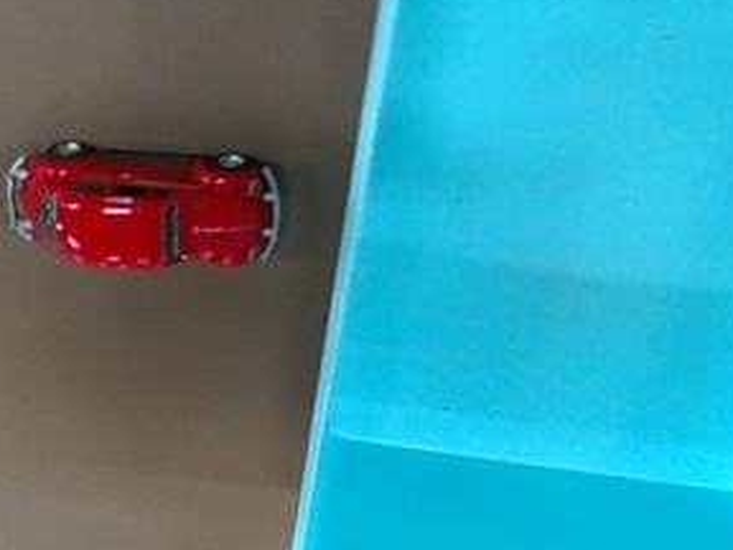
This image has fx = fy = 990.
Query: Set the gripper width for the red beetle toy: how wide is it in centimeters? Tell me briefly.
Result: Side to side, the width of the red beetle toy is about 4.9 cm.
Query: How long is the red beetle toy, as best you can tell in centimeters? Tell me briefly.
Result: At its longest, the red beetle toy measures roughly 11.6 cm.
Query: Looking at this photo, what's the depth of the red beetle toy in centimeters? Tell me briefly.
Result: Seen from the camera, the red beetle toy lies at a depth of 39.8 cm.
